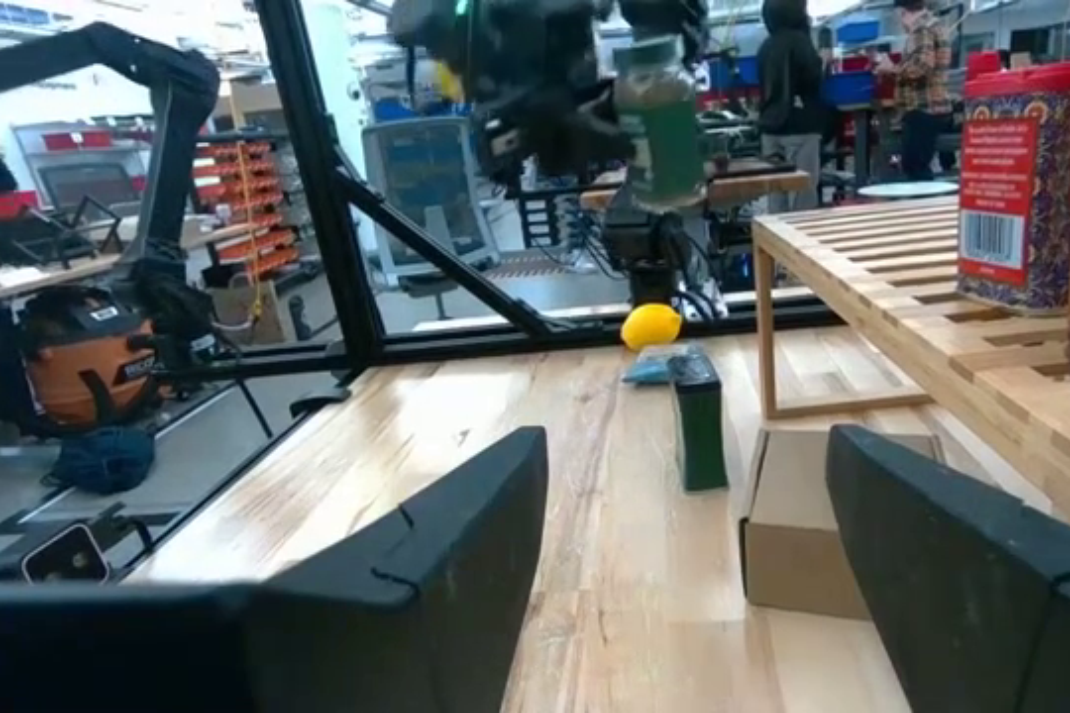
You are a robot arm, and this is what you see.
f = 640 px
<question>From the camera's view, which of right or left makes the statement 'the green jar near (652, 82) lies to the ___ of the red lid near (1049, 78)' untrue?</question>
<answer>Right.</answer>
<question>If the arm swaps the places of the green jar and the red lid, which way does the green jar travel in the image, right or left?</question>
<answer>Right.</answer>
